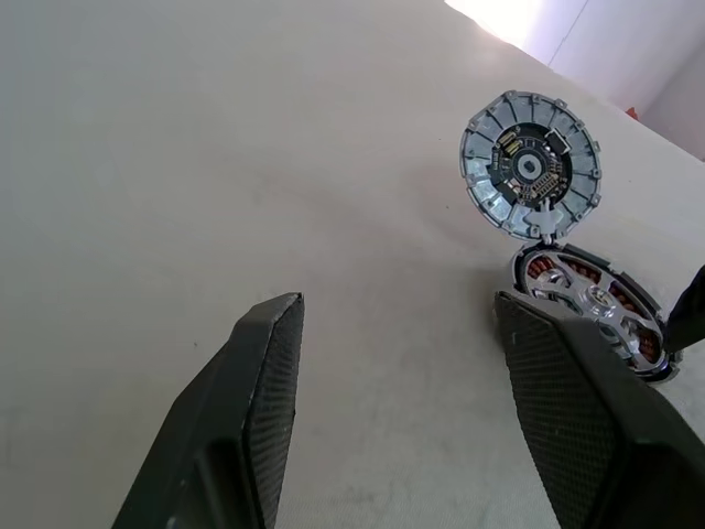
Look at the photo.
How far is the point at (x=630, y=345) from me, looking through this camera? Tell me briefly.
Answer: 8.0 in.
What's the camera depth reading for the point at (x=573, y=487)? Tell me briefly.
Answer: Close to 2.8 in.
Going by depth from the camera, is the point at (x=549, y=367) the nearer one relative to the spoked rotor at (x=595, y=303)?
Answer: Yes
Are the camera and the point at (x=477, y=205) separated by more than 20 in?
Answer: No
